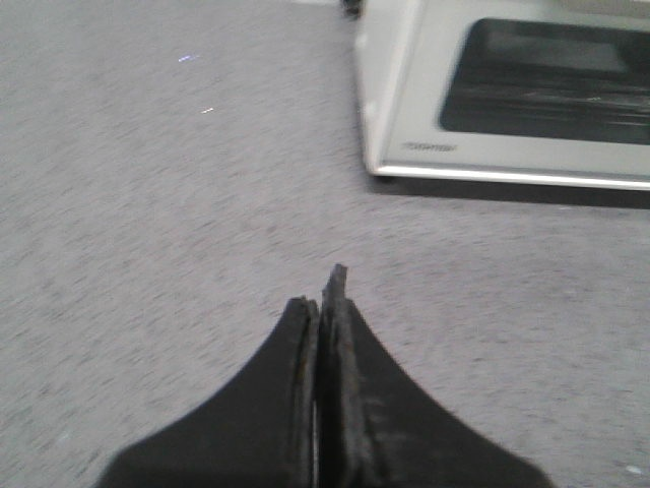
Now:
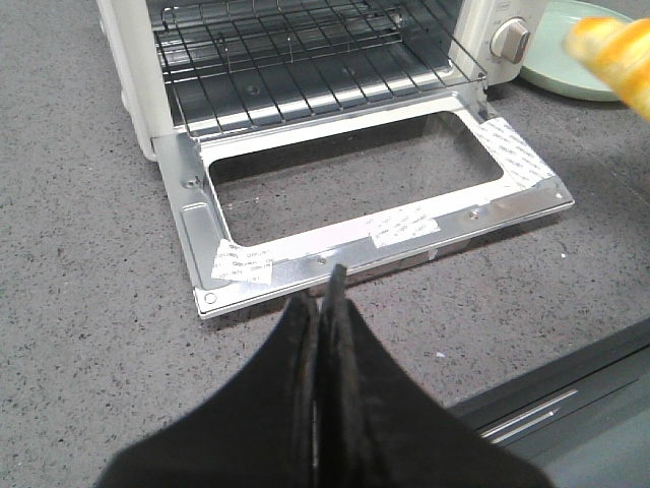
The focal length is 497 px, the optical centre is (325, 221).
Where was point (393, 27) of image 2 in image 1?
[640, 110]
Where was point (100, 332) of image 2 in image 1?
hidden
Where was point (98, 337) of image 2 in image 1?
hidden
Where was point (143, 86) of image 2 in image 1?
[398, 101]
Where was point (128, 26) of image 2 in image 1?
[413, 43]
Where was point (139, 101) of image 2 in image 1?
[388, 114]
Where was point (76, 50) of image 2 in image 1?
[316, 60]
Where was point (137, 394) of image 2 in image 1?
hidden
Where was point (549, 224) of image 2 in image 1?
out of view
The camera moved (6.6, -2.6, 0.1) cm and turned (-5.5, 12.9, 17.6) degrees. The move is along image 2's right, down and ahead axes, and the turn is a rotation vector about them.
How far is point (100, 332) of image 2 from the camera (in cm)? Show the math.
In image 1: hidden, so can't triangulate
Estimated depth ≈ 32.4 cm
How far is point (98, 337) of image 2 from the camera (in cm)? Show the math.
In image 1: hidden, so can't triangulate
Estimated depth ≈ 32.2 cm
